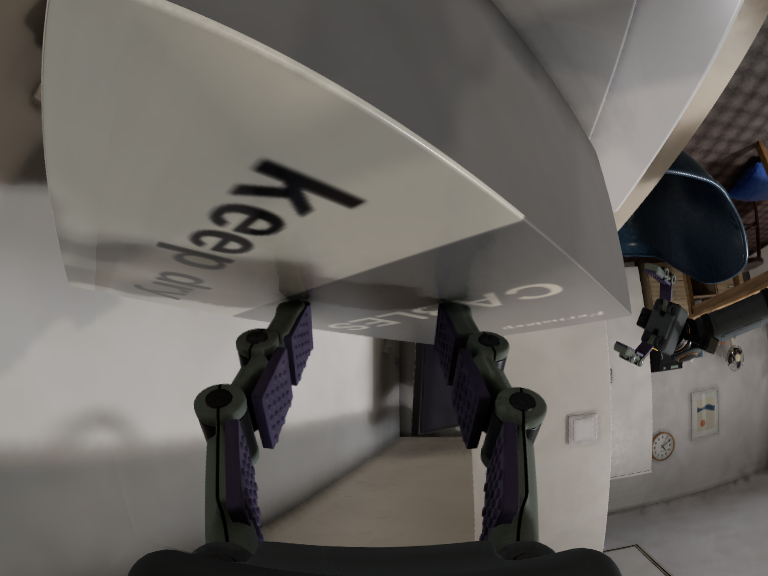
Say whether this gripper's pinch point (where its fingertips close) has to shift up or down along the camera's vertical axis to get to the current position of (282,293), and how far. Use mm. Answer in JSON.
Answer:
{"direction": "up", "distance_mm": 20}

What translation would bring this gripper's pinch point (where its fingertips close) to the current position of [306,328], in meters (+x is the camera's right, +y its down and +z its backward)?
(-0.025, -0.006, -0.003)

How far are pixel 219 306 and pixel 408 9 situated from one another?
14.5 cm

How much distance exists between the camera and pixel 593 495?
1.237 meters

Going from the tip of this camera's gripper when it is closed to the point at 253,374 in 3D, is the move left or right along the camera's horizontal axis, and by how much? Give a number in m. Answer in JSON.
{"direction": "left", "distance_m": 0.034}

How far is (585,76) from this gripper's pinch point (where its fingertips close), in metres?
0.181

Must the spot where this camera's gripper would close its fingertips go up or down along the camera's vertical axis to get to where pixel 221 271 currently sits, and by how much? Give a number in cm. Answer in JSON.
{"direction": "up", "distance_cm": 2.8}

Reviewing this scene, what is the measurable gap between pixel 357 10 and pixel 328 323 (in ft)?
0.550

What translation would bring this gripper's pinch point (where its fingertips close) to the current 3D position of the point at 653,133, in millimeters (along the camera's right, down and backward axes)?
(204, -136, -65)

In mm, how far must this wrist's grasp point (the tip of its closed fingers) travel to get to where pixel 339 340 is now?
737

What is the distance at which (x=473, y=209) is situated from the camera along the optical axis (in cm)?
7.1

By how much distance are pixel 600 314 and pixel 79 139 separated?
0.225m

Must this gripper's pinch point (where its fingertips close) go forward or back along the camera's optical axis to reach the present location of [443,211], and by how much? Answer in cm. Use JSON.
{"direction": "back", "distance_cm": 6.6}

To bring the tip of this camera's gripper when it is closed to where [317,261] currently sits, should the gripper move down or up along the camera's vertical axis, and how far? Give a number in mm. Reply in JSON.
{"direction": "up", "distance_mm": 30}

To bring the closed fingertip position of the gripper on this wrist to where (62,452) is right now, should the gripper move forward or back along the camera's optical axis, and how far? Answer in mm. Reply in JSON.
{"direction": "forward", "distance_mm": 51}

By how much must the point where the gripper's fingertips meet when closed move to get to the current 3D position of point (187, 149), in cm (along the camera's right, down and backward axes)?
(-2.6, -4.4, 8.9)

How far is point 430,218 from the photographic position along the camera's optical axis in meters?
0.075

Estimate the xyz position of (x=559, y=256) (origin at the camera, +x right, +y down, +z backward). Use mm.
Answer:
(50, -9, -95)

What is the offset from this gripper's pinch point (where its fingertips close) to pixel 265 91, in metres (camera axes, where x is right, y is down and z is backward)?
(-0.010, -0.047, 0.099)

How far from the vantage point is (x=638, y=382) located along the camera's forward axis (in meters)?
2.656
